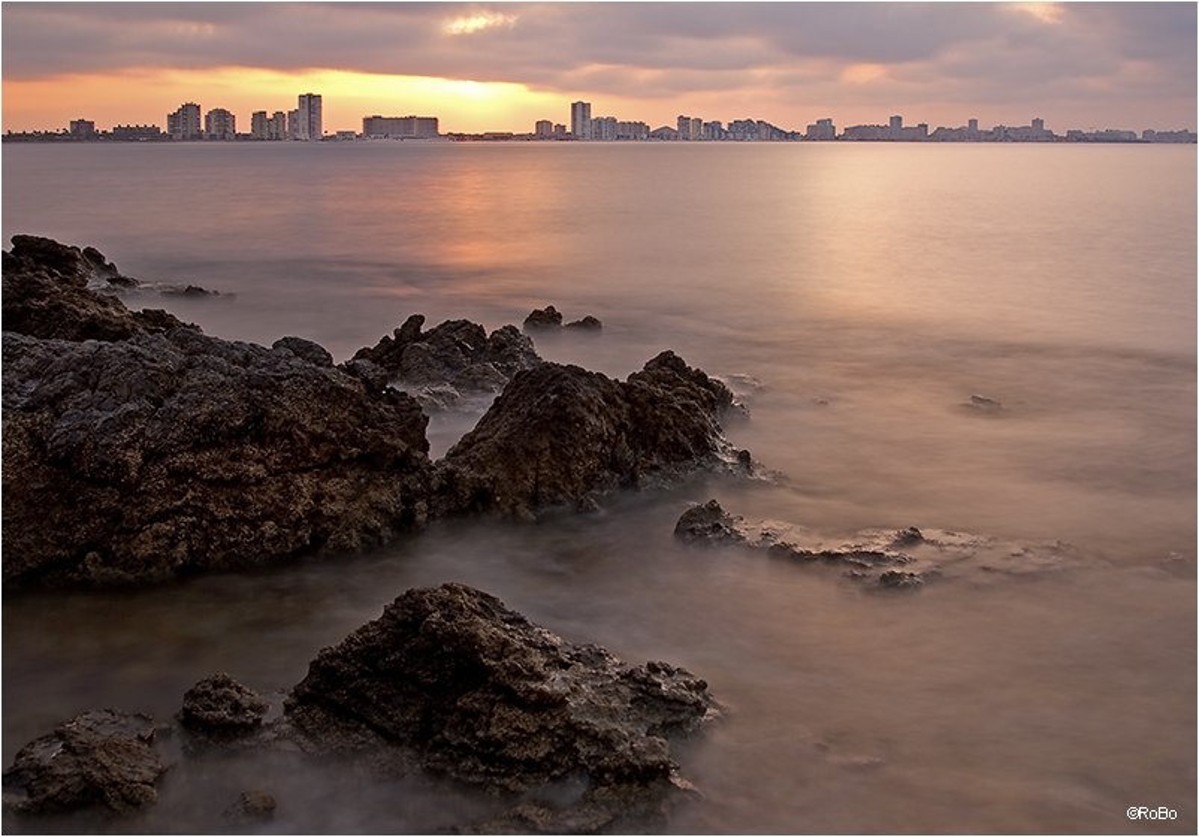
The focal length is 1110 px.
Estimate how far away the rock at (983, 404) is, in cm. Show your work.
Edges: (966, 400), (1004, 410)
Physical span ≈ 31.9 cm
Span in pixels = √((1004 - 966)² + (410 - 400)²) = 39 px
Distance from the camera = focal length · physical span / span in pixels = 1110 · 31.9 / 39 = 907.9 cm
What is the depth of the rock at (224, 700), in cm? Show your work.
Edges: (181, 706), (269, 706)
Physical span ≈ 31.8 cm
Span in pixels = 269 - 181 = 88 px
Distance from the camera = focal length · physical span / span in pixels = 1110 · 31.8 / 88 = 401.1 cm
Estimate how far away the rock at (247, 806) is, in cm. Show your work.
Edges: (226, 809), (276, 809)
Physical span ≈ 15.8 cm
Span in pixels = 276 - 226 = 50 px
Distance from the camera = focal length · physical span / span in pixels = 1110 · 15.8 / 50 = 350.8 cm
